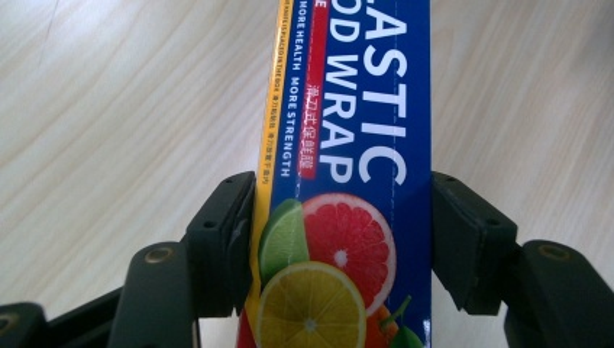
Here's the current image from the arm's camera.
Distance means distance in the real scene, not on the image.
- the spot at pixel <158, 113>–the spot at pixel <371, 267> distance: 12.2 cm.
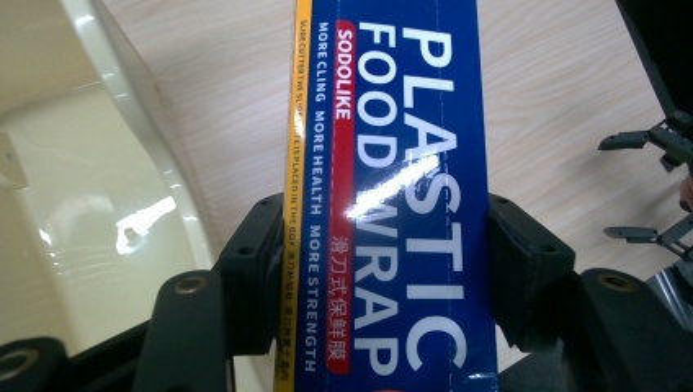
- the spot at pixel <520, 100>–the spot at pixel <389, 216> distance: 39.4 cm.
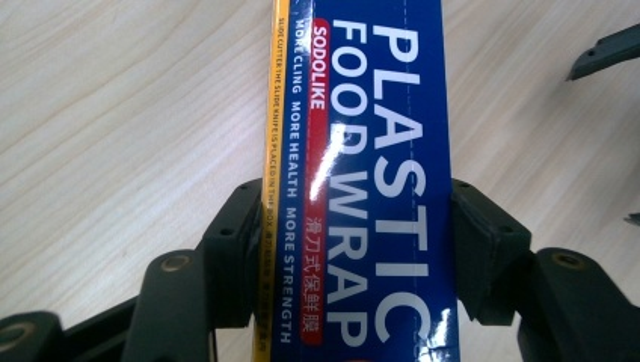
- the spot at pixel <317, 246>–the spot at pixel <471, 234> distance: 3.9 cm.
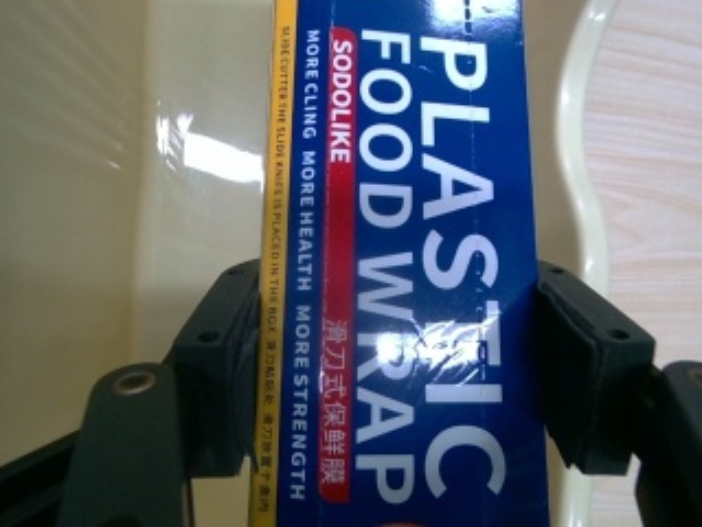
- the spot at pixel <308, 413>–the spot at pixel <64, 242> distance: 12.0 cm.
